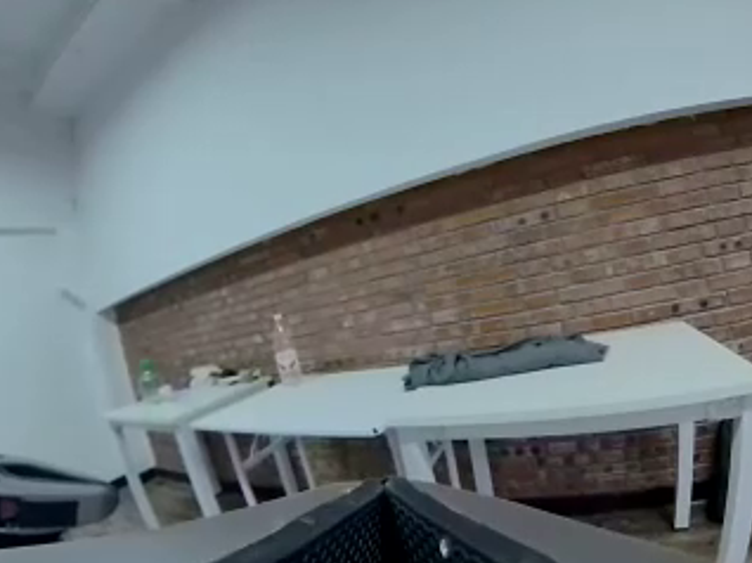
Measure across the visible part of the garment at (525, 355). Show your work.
Actual size ≈ 54.0 cm
Endpoints: (404, 375), (600, 344)
Size in pixels = √((600 − 404)² + (375 − 344)²) = 198 px
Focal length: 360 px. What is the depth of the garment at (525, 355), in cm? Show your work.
Depth = focal length × actual size ÷ size in pixels = 360 × 54.0 ÷ 198 = 98.2 cm
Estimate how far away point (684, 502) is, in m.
0.93
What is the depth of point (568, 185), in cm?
114.0
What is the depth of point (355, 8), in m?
1.22
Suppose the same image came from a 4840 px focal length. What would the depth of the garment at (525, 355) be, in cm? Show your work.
Depth = focal length × actual size ÷ size in pixels = 4840 × 54.0 ÷ 198 = 1320.0 cm
